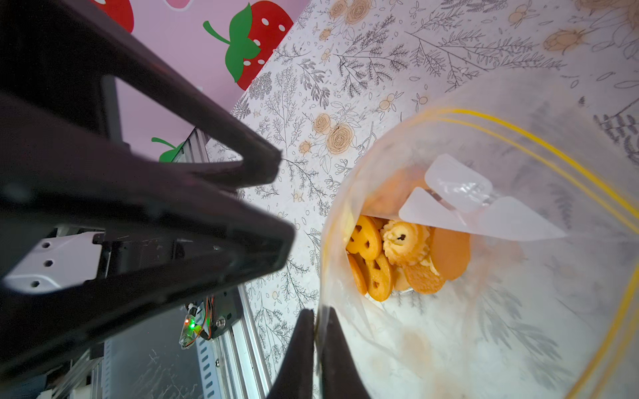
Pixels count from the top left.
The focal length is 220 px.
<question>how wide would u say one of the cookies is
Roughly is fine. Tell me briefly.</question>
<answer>roughly 0.03 m</answer>
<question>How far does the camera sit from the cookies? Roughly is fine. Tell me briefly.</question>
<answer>0.18 m from the camera.</answer>
